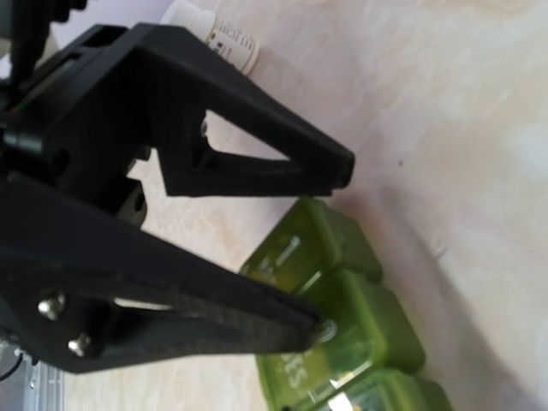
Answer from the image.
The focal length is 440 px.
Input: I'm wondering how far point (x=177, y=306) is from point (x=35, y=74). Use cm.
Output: 8.5 cm
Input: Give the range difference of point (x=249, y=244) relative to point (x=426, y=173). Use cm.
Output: 6.5 cm
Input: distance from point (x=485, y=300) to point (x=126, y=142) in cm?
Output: 12.1 cm
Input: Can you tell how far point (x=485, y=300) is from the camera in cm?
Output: 10.0 cm
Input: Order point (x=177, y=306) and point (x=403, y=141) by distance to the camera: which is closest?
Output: point (x=177, y=306)
